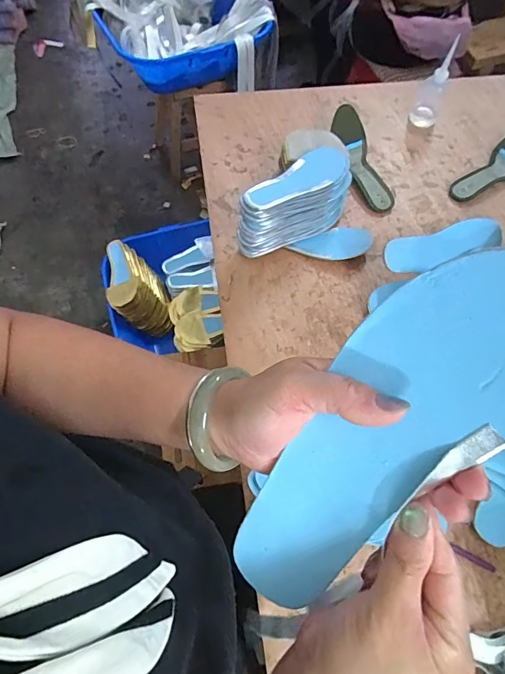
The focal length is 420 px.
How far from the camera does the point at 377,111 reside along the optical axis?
104.9cm

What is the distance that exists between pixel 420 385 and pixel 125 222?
1780 millimetres

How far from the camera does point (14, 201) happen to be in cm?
178.2

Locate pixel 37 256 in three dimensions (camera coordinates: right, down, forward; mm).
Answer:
(-884, -332, 1752)

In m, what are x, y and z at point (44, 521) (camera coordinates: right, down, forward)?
(-0.087, 0.077, 0.177)

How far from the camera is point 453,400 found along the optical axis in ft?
0.691

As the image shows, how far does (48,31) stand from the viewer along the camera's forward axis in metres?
2.224

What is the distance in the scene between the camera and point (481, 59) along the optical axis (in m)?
1.520

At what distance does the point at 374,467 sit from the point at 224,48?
4.933ft

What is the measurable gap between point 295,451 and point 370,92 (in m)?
1.104

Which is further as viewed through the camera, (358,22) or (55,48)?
(55,48)

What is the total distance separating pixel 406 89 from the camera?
1.090 meters

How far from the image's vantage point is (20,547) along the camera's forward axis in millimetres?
166

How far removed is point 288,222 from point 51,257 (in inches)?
51.52

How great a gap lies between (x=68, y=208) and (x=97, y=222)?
14.4 centimetres

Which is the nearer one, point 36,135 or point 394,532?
point 394,532

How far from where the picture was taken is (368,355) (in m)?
0.226

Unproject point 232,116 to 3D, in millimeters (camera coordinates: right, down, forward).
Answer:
(-48, -528, 1024)

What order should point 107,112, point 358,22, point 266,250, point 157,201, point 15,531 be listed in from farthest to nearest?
point 107,112, point 157,201, point 358,22, point 266,250, point 15,531

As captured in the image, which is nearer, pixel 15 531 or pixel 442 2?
pixel 15 531

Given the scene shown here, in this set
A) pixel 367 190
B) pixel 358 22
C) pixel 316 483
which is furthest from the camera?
pixel 358 22

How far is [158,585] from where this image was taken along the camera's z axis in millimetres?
228

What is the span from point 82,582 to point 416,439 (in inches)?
6.73
